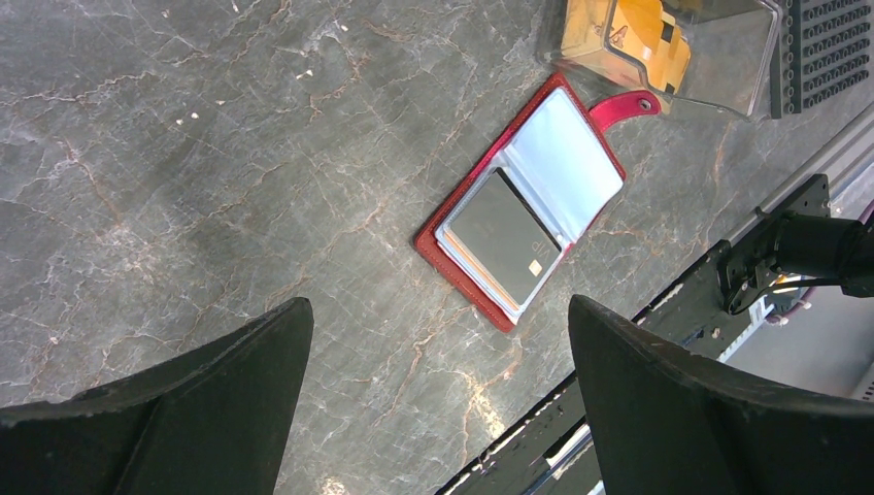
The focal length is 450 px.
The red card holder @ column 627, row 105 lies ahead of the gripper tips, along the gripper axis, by 202 millimeters.
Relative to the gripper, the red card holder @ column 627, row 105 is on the right.
